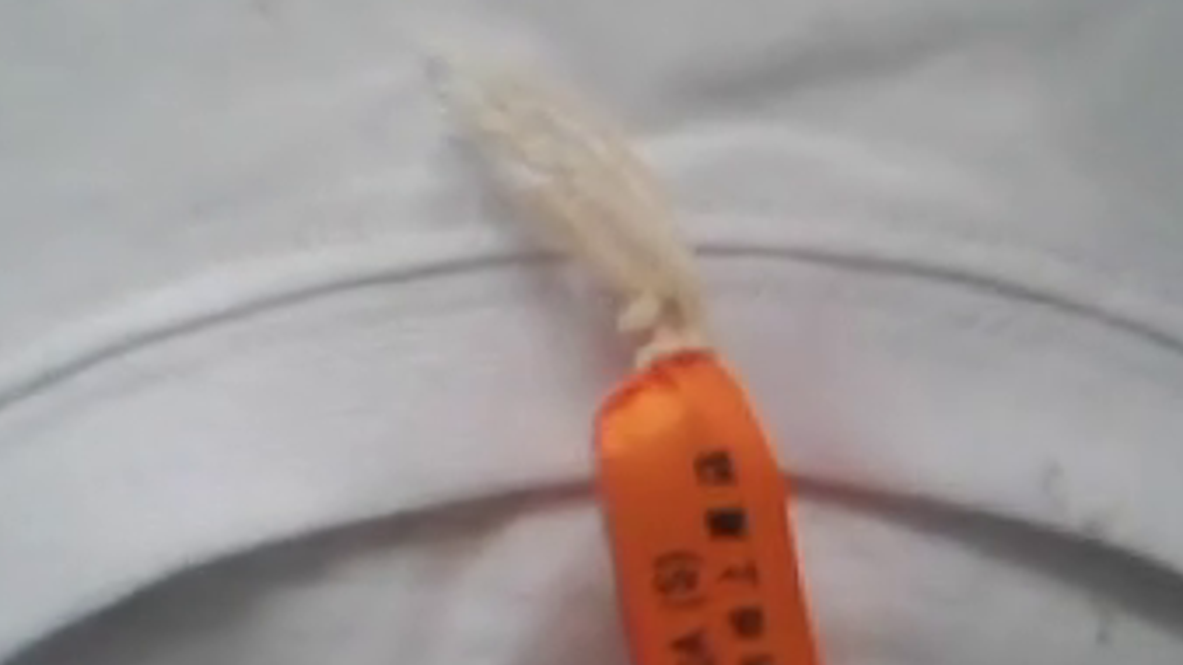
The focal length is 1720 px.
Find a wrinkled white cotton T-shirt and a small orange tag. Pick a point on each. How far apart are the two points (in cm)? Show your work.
Wrinkled white cotton T-shirt: at (1170, 47), depth: about 13.6 cm
Small orange tag: at (719, 628), depth: about 12.8 cm
Gap across the image: about 5.7 cm
Depth gap = 13.6 - 12.8 = 0.8 cm
Total distance = sqrt(gap across the image^2 + depth gap^2) = sqrt(5.7^2 + 0.8^2) = 5.8 cm
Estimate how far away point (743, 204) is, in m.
0.137
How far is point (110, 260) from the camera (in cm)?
13.6
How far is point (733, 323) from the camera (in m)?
0.139
